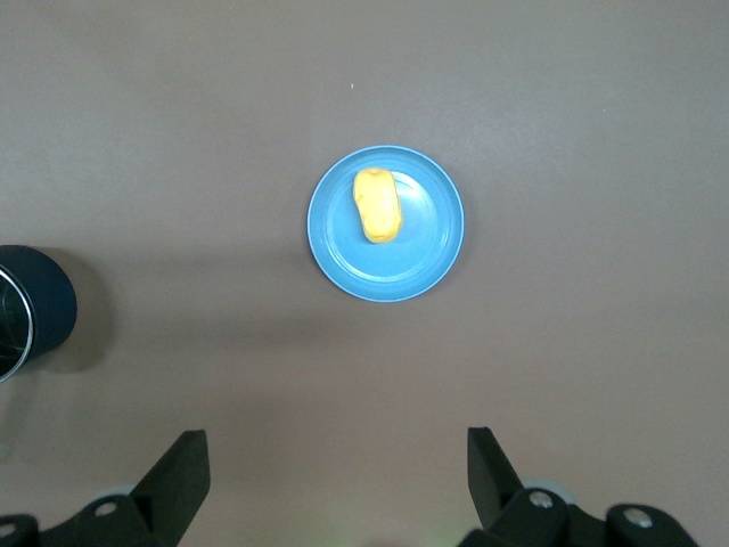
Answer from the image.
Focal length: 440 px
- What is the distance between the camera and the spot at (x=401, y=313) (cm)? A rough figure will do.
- 60 centimetres
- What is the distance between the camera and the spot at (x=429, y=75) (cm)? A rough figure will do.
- 54 centimetres
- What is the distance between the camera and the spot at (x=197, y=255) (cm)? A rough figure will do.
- 60 centimetres
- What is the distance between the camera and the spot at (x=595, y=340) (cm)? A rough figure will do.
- 60 centimetres
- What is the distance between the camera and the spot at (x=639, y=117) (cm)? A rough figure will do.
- 54 centimetres
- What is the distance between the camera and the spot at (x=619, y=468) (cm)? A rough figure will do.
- 63 centimetres
